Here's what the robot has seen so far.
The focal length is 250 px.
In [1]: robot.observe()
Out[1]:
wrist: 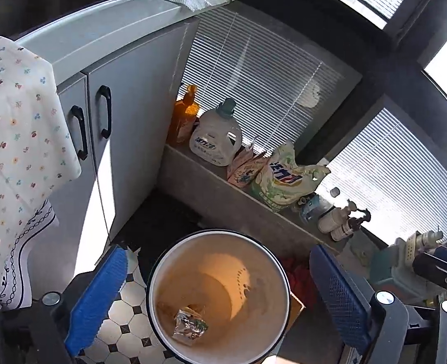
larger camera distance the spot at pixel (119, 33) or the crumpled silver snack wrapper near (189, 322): The crumpled silver snack wrapper near (189, 322).
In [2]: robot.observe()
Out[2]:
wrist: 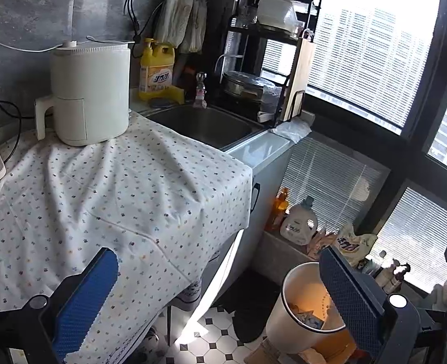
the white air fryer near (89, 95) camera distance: 51 centimetres.
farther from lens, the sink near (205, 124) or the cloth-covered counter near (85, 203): The sink.
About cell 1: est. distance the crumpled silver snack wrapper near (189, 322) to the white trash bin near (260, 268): 22 centimetres.
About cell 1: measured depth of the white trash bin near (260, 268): 46 centimetres.
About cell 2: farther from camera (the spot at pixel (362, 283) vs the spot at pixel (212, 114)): The spot at pixel (212, 114).
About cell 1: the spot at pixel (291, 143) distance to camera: 74 centimetres.
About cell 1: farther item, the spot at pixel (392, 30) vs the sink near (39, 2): The spot at pixel (392, 30).
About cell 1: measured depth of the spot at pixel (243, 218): 100 centimetres.
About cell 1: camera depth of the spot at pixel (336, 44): 53 centimetres.
